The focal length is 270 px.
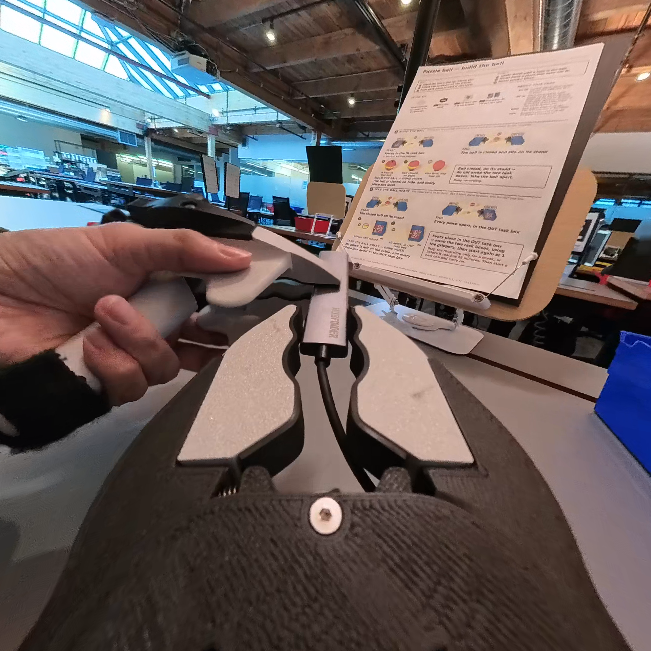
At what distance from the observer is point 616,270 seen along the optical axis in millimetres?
2002

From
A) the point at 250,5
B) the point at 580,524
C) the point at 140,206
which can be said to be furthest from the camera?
the point at 250,5

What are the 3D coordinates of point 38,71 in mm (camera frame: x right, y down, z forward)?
(-4730, -4182, 4501)

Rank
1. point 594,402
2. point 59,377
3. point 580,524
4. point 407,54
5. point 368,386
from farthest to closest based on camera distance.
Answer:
point 407,54
point 594,402
point 580,524
point 59,377
point 368,386

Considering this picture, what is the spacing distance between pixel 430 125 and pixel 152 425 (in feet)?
1.991

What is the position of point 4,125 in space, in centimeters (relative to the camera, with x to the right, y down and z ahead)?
(-560.0, -348.4, 476.1)

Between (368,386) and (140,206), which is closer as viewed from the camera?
(368,386)

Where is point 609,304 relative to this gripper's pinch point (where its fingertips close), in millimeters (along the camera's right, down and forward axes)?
(1352, -91, 1156)

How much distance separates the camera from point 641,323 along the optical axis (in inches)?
50.00

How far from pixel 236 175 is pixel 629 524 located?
140.27 inches

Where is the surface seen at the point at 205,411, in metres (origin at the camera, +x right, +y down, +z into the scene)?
(-0.033, 0.023, 0.074)

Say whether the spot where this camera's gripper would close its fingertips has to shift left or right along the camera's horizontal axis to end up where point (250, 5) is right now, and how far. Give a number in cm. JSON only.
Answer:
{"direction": "left", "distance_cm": 97.6}

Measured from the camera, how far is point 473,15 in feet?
8.860

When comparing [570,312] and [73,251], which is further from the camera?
[570,312]

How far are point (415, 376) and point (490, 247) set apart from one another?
38.8cm

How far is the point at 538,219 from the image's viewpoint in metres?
0.373

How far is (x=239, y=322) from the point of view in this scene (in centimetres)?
17.1

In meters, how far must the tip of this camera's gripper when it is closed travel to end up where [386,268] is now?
0.320

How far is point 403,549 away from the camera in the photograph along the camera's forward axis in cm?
4.6

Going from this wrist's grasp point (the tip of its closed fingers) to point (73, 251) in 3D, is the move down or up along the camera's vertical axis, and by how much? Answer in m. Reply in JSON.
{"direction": "up", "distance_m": 0.024}

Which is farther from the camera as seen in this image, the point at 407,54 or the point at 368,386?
the point at 407,54

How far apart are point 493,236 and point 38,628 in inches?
18.99

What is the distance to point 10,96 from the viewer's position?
15.094 ft

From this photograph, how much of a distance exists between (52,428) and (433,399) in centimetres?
14.5

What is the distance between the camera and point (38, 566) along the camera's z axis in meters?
0.132

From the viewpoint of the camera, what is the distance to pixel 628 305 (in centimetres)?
117.9

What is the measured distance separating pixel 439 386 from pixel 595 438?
345mm
